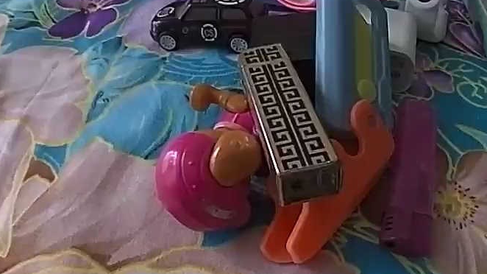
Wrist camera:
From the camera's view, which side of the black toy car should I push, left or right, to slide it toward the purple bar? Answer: Left.
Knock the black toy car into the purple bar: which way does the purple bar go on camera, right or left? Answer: Right.
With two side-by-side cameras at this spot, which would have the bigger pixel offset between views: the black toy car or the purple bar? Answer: The purple bar.
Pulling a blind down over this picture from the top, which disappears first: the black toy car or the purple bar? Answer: The black toy car.
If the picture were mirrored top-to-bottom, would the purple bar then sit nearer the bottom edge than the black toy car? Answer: No.
